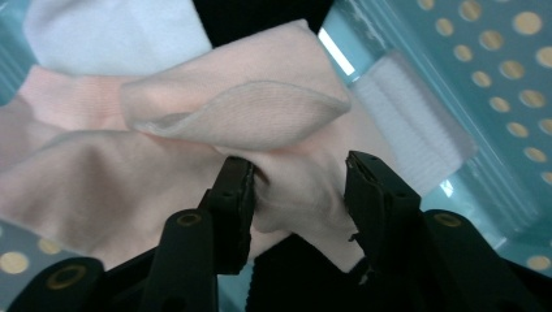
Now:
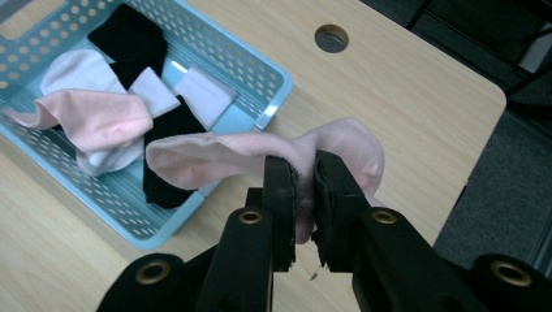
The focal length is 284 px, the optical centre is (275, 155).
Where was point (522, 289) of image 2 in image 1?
on the gripper
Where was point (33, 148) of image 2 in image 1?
out of view
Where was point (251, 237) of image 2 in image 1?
on the gripper
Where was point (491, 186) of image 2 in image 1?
out of view
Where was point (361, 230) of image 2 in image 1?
on the gripper
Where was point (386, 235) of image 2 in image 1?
on the gripper
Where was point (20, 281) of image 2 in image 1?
out of view
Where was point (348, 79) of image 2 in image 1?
out of view
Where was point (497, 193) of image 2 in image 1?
out of view
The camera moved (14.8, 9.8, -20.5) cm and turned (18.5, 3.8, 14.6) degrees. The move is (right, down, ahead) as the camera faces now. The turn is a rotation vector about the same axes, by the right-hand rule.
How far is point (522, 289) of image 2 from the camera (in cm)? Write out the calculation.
In image 1: it moves with the camera, so can't triangulate
Depth ≈ 5.3 cm
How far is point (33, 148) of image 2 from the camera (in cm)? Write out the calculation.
In image 1: out of view, so can't triangulate
Depth ≈ 25.0 cm
